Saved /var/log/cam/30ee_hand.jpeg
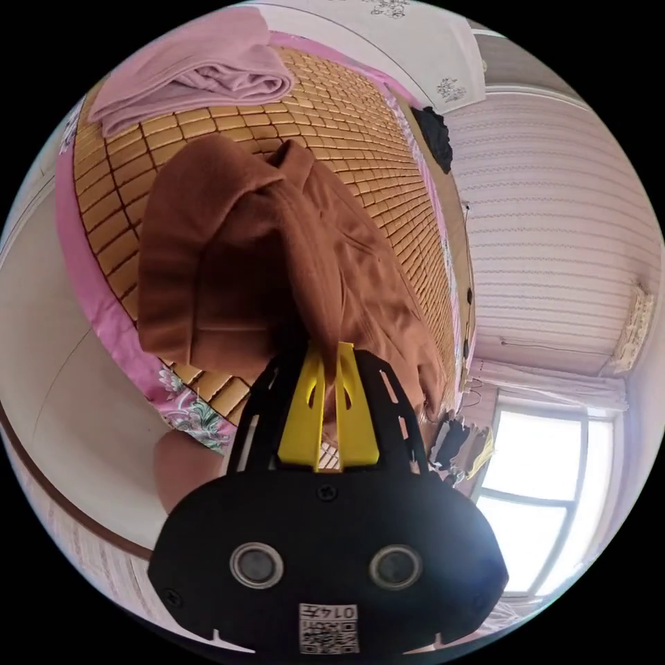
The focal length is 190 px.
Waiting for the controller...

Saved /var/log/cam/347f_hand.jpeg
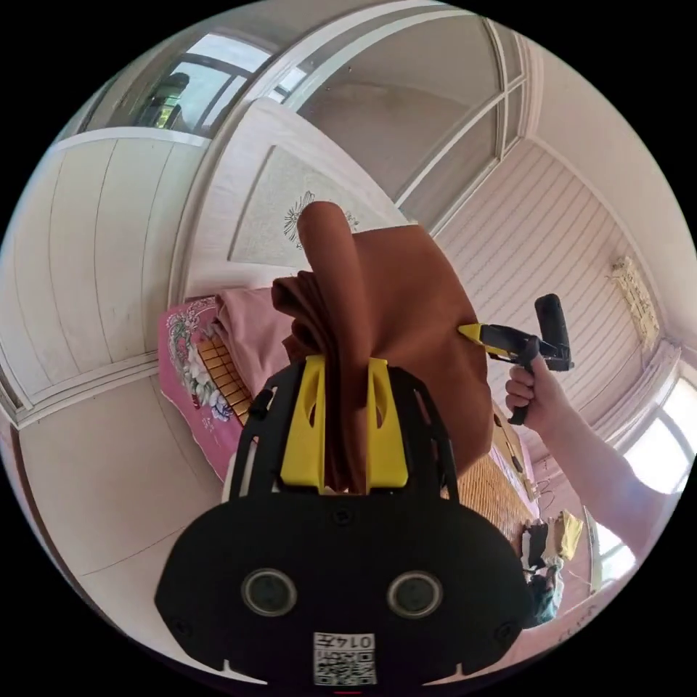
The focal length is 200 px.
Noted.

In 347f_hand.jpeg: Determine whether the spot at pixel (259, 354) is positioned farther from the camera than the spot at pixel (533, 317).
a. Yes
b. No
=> b. No
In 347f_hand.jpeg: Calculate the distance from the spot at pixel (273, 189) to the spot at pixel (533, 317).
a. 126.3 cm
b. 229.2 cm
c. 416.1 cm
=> b. 229.2 cm
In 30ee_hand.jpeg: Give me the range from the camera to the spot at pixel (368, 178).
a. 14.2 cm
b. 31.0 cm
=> b. 31.0 cm
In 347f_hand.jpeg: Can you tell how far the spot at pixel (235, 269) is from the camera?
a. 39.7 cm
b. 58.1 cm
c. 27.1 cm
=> b. 58.1 cm
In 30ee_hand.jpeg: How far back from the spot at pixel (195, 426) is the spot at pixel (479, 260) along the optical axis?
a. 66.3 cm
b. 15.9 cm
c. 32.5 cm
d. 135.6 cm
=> d. 135.6 cm
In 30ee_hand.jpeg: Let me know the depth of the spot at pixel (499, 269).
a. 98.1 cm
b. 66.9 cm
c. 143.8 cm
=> c. 143.8 cm
